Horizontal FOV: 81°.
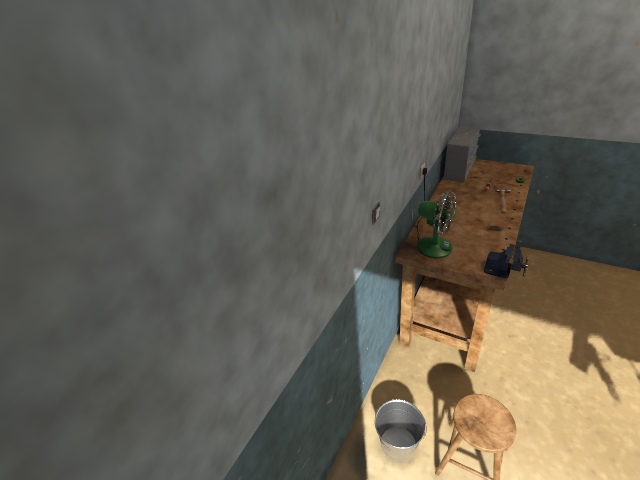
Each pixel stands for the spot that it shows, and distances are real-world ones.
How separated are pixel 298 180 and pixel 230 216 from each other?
1.023ft

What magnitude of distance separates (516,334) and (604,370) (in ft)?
1.801

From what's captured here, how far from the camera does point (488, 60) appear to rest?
9.360ft

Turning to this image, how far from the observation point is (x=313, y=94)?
1132mm

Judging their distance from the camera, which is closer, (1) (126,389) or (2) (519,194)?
(1) (126,389)

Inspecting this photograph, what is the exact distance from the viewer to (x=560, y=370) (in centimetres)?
252.8

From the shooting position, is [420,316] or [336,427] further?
[420,316]

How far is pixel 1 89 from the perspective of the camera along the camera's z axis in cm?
48.5

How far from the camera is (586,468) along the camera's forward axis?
2.054 m

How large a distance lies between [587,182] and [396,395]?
2265mm

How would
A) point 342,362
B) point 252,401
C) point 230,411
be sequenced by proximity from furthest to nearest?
point 342,362 → point 252,401 → point 230,411

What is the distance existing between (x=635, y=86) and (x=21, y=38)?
3324mm

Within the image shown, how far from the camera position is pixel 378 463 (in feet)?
7.146

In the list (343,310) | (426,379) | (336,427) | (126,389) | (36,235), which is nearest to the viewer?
(36,235)

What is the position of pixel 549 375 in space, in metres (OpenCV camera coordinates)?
(1.537, 0.908, 2.507)

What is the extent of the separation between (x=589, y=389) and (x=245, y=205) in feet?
8.595

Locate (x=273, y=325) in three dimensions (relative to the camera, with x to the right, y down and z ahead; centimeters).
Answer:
(-15.3, 28.1, 123.1)

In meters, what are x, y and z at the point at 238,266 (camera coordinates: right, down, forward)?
(-0.218, 0.071, 1.000)

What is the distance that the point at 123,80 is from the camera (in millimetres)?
621

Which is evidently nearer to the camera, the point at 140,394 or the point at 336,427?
the point at 140,394

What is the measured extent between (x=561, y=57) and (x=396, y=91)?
1711mm

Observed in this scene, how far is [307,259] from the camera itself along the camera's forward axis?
52.65 inches

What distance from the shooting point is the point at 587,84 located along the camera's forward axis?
2641 millimetres
